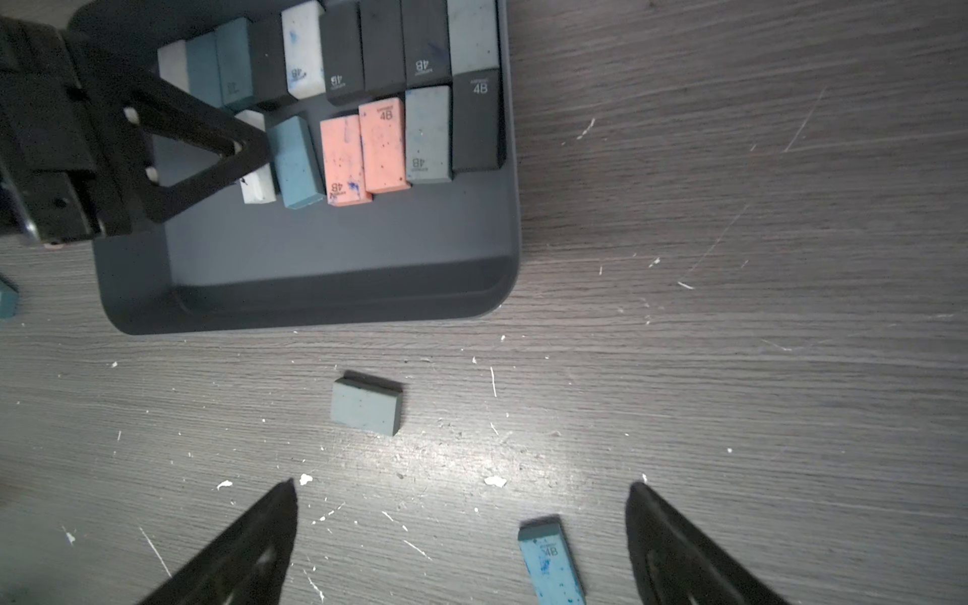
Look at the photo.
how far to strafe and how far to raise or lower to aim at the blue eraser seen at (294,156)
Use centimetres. left: 10.7 centimetres and up: 7.1 centimetres
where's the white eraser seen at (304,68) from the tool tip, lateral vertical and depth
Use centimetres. left: 9.9 centimetres, up: 11.5 centimetres and forward: 17.3 centimetres
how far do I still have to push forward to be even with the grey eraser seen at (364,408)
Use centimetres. 10.1 centimetres
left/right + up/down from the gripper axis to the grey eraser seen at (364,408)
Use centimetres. left: 6.7 centimetres and down: 6.2 centimetres
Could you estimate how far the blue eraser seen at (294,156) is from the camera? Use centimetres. 20.5 centimetres
